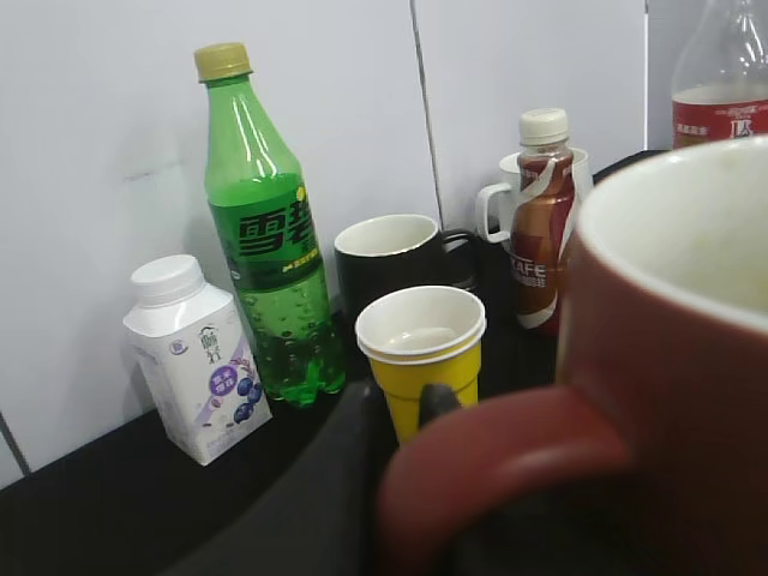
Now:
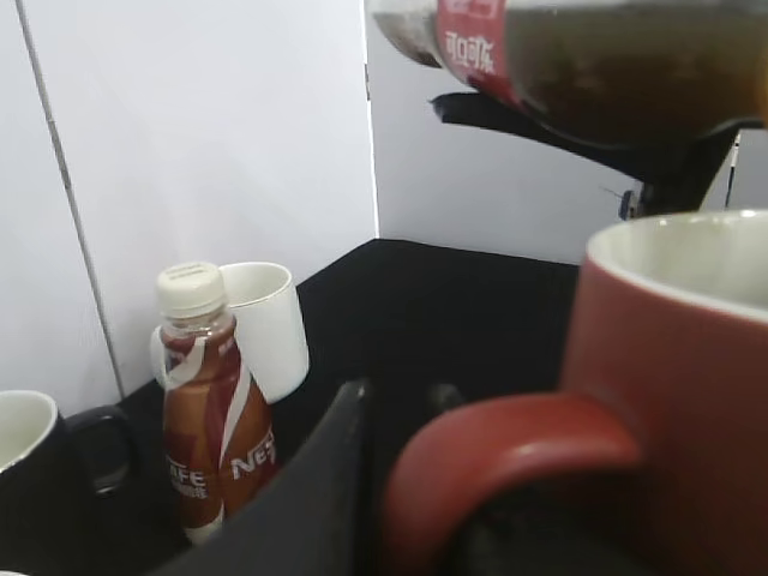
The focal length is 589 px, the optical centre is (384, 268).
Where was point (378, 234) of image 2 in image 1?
[646, 146]
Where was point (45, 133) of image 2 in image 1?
[412, 39]
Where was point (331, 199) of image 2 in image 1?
[606, 109]
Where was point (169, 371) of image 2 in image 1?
[523, 189]
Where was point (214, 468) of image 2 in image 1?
[553, 264]
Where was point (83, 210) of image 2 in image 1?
[430, 101]
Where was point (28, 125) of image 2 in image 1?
[403, 32]
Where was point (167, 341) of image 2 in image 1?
[524, 164]
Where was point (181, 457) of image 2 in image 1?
[528, 254]
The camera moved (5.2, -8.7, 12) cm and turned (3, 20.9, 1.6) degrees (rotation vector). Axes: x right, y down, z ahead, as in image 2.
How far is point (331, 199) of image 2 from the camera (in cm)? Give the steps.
In image 1: (606, 109)
Lens distortion: small
Corrected for the turn = (606, 109) rotated by (-3, -20.9, -1.6) degrees = (377, 148)
Disparity in y = 148 - 199 = -51 px
Pixels from centre = 148 - 268 = -120 px
Depth = (focal length * move down - pixels from centre * move ahead) / disparity = (589 * (-8.7) - (-120) * 12) / (-51) = (-5124.3 - (-1440)) / (-51) = -3684.3 / (-51) = 72.2 cm
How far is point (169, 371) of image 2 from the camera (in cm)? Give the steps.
In image 1: (523, 189)
Lens distortion: small
Corrected for the turn = (523, 189) rotated by (-3, -20.9, -1.6) degrees = (303, 221)
Disparity in y = 221 - 371 = -150 px
Pixels from centre = 221 - 268 = -47 px
Depth = (focal length * move down - pixels from centre * move ahead) / disparity = (589 * (-8.7) - (-47) * 12) / (-150) = (-5124.3 - (-564)) / (-150) = -4560.3 / (-150) = 30.4 cm
